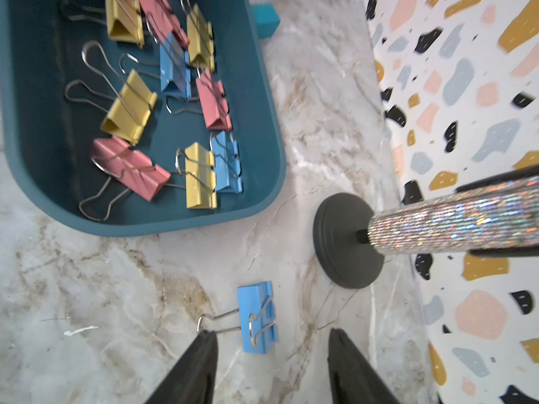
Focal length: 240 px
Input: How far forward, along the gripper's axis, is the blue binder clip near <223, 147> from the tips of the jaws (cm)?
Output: About 14.7cm
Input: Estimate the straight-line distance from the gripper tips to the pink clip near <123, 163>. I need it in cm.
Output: About 15.9cm
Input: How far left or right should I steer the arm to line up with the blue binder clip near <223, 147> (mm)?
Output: Left: 46mm
